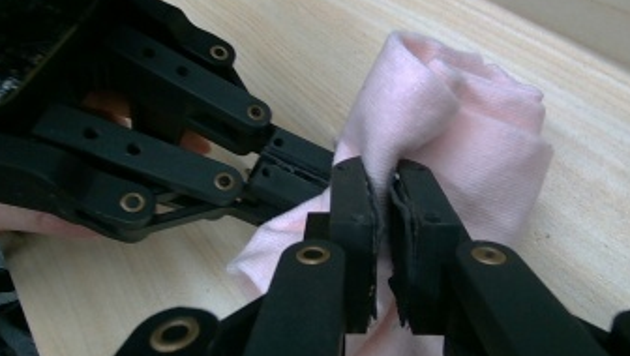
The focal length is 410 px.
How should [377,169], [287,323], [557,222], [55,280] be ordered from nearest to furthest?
1. [287,323]
2. [377,169]
3. [557,222]
4. [55,280]

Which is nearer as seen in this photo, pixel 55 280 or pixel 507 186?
pixel 507 186

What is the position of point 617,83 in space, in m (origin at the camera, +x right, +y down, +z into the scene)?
(0.105, -0.033, 0.133)

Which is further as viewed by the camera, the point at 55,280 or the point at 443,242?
the point at 55,280

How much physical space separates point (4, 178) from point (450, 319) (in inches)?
3.80

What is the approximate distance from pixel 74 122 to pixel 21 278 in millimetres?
141

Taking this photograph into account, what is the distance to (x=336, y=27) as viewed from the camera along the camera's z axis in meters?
0.190

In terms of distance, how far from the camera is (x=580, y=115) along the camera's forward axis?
5.26 inches

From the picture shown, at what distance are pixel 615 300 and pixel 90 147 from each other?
14.5cm

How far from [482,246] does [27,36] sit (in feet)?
0.356

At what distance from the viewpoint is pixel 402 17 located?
0.178 meters

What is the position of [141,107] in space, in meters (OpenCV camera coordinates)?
(-0.052, -0.021, 0.125)

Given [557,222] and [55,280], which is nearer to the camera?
[557,222]

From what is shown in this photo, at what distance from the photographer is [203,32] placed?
12.4 cm

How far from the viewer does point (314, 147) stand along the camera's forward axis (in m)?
0.121

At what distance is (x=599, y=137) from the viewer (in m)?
0.129

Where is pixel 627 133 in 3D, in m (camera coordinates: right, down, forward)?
(0.102, -0.014, 0.126)

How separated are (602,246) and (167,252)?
158 mm

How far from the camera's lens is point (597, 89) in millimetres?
135

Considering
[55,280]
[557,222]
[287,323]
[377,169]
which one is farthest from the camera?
[55,280]

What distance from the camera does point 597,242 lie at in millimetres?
118

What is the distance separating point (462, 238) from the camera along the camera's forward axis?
6.9cm
